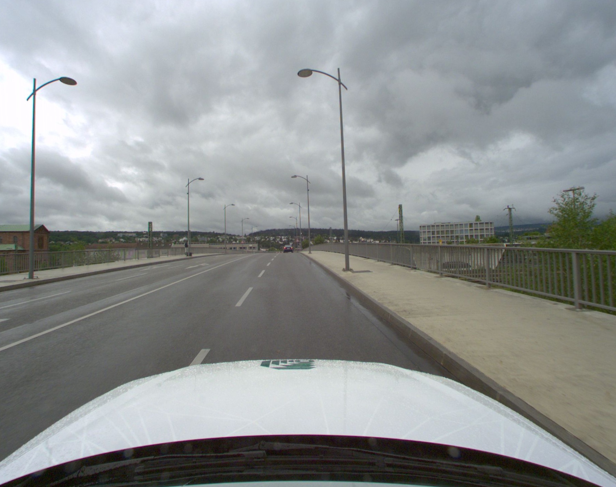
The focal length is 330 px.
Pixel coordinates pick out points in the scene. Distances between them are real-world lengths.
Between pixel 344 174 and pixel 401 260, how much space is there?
4355 millimetres

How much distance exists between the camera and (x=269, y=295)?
24.4ft

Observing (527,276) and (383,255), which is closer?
(527,276)

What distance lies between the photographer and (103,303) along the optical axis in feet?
20.6

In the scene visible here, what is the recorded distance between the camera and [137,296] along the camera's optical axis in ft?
24.5

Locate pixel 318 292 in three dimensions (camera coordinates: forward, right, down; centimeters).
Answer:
(787, 21, 116)

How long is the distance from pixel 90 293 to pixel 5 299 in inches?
69.7

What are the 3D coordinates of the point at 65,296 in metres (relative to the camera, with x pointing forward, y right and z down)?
(7.46, -5.82, 1.26)

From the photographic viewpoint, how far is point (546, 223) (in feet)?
44.2

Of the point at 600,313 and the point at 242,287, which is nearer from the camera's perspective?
the point at 242,287

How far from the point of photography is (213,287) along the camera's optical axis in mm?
8985

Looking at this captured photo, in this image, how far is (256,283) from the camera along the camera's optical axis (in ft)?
31.8

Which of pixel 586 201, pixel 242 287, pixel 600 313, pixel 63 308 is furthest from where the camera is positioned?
pixel 586 201

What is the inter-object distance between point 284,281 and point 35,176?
1213 cm

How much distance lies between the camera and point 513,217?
266 feet

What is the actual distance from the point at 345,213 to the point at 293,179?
76.7ft

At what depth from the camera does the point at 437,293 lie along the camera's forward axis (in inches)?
251

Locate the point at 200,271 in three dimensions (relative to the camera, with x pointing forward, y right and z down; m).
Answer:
(15.36, -5.18, 1.33)

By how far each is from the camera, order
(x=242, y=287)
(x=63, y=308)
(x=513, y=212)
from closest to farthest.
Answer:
(x=63, y=308) → (x=242, y=287) → (x=513, y=212)

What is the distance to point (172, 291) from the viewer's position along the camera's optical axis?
8.17 metres

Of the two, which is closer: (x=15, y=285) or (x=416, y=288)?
(x=416, y=288)

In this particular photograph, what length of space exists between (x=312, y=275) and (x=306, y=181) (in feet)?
84.4

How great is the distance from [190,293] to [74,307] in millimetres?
2392
